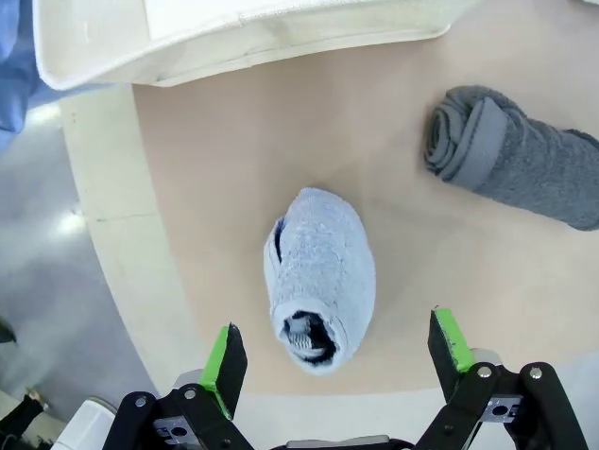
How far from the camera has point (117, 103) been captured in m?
1.198

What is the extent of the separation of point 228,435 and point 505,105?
10.39 inches

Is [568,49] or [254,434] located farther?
[254,434]

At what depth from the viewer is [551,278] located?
0.305 m

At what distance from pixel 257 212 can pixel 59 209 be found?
5.429ft

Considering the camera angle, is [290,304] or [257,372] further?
[257,372]

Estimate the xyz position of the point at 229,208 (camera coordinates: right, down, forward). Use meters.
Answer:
(-0.068, -0.016, 0.328)

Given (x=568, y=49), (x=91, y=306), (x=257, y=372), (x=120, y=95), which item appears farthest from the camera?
(x=91, y=306)

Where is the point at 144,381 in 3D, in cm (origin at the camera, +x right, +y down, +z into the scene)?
(-96.5, 96.7, 182.1)

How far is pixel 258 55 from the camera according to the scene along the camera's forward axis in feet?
0.830

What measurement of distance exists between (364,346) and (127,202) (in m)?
1.297

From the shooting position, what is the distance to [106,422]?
1939 mm

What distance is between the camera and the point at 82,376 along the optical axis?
1988 mm

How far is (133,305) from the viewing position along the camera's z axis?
61.40 inches

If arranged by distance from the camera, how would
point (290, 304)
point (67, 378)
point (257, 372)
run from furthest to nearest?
point (67, 378), point (257, 372), point (290, 304)

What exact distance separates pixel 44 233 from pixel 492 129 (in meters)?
2.055

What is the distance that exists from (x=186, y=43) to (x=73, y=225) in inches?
67.27

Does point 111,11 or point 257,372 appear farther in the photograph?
point 257,372

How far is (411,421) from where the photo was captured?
61.66 inches

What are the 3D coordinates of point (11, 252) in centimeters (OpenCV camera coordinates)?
(-189.5, 17.6, 167.8)

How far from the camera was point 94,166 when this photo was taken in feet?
4.314

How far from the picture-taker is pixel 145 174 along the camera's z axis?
1286 millimetres

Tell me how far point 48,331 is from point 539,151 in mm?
2689
